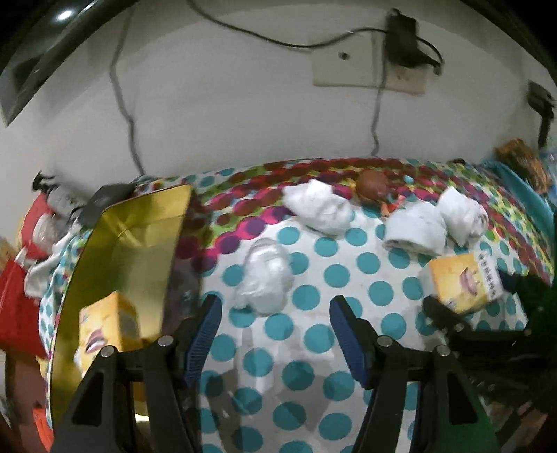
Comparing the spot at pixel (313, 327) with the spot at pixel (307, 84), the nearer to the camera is the spot at pixel (313, 327).
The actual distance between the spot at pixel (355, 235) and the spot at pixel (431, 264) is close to 8.9 centimetres.
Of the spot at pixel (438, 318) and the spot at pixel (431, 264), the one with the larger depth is the spot at pixel (431, 264).
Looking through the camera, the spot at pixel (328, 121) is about 26.1 centimetres away.
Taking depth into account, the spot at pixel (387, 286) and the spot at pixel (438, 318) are 6.3 centimetres apart.
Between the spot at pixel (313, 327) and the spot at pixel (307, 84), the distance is 27.7 centimetres.
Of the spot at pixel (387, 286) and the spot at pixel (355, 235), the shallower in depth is the spot at pixel (387, 286).
